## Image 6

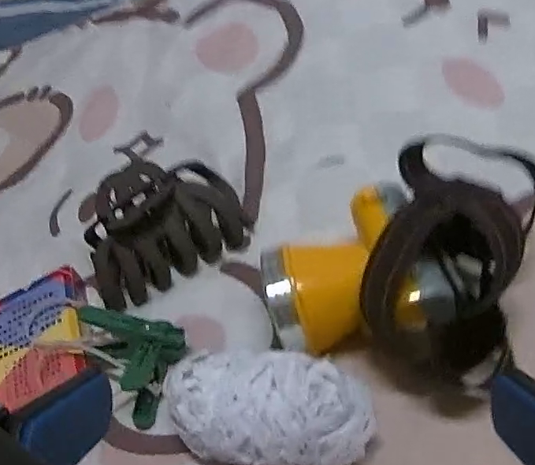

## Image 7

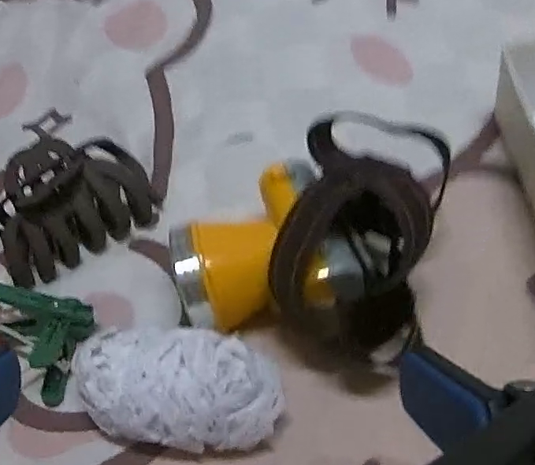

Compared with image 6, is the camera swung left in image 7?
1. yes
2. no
2.
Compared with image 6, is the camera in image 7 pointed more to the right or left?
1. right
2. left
1.
